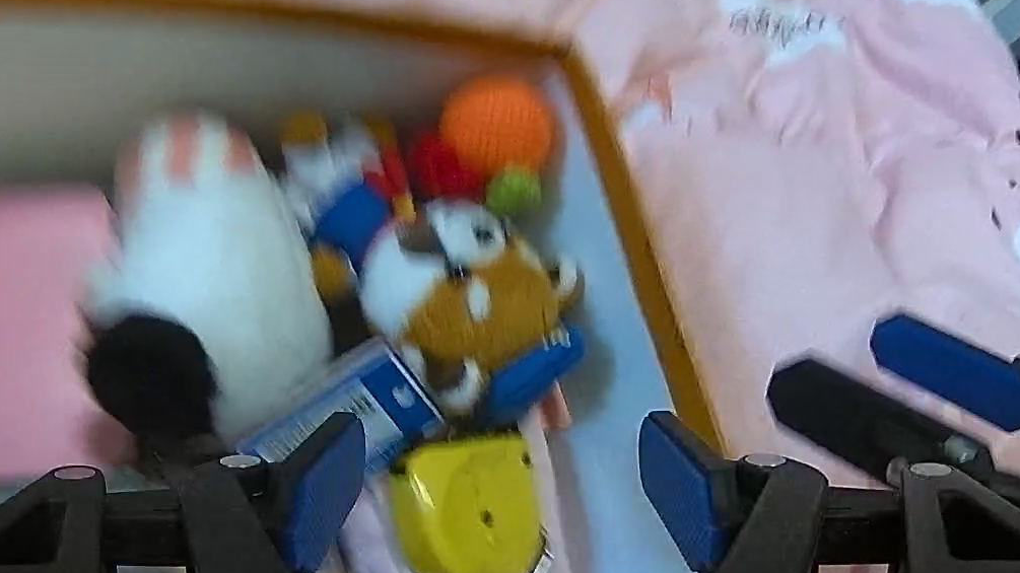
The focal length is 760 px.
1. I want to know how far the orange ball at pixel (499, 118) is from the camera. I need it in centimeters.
It's 27.2 centimeters away.
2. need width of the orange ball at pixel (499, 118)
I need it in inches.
About 1.7 inches, judging by the image.
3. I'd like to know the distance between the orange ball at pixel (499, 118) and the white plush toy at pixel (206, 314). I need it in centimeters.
It comes to 12.8 centimeters.
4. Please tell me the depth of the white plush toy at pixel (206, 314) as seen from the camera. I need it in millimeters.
I'd estimate 196 millimeters.
